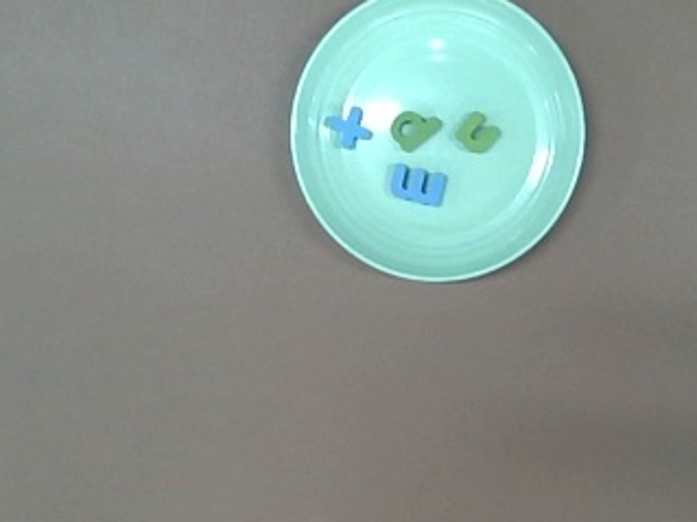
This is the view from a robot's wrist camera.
i need the depth for the spot at pixel (652, 516)
I need it in cm. Round it. Return JSON. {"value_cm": 61}
i need the depth for the green plate near (440, 239)
I need it in cm. Round it. Return JSON. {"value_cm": 60}
i need the depth for the spot at pixel (678, 409)
I need it in cm. Round it. Return JSON. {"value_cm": 60}
i need the depth for the spot at pixel (468, 512)
I need it in cm. Round it. Return JSON. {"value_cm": 62}
i need the depth for the spot at pixel (219, 199)
I need it in cm. Round it. Return JSON. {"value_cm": 63}
i need the depth for the spot at pixel (247, 36)
I need it in cm. Round it. Return JSON. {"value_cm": 61}
